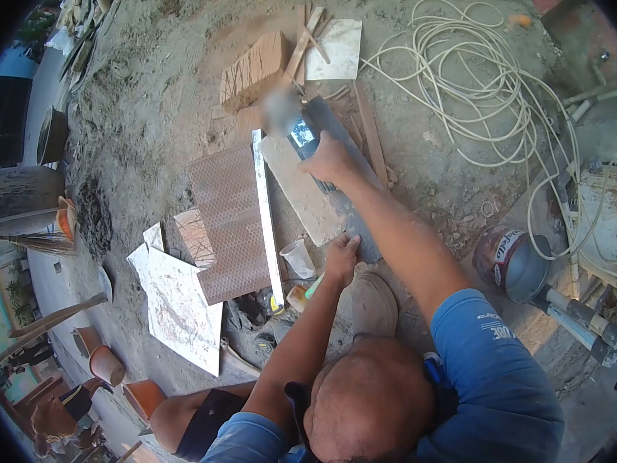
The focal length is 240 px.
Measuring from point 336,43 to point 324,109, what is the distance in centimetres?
29.8

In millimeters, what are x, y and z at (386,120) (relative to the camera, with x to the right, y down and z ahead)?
(200, -289, 544)

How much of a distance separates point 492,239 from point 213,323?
828 millimetres

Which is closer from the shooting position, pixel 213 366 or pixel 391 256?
pixel 391 256

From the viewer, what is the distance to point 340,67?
551 mm

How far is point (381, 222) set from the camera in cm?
34.3

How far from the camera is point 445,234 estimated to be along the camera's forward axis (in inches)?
21.22

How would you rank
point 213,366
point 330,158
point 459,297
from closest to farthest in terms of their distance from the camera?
point 459,297, point 330,158, point 213,366

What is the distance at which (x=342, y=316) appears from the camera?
0.625 m

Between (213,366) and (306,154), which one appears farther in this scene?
(213,366)

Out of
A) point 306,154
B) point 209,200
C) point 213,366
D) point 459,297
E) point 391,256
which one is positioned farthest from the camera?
point 213,366

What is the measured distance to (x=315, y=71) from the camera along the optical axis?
1.862 feet

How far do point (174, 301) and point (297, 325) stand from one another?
60.2 centimetres

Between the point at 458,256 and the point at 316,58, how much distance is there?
68.6 centimetres

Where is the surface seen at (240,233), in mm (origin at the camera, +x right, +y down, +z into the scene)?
(-183, 4, 619)

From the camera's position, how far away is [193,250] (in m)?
0.640

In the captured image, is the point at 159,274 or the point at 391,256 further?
the point at 159,274

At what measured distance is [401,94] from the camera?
0.518m

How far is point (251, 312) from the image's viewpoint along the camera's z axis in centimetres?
63.5

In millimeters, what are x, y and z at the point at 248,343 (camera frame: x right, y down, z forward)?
(-204, 376, 719)

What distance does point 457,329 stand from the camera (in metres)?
0.201

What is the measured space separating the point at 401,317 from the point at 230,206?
0.539 m

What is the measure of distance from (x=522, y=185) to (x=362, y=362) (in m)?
0.661
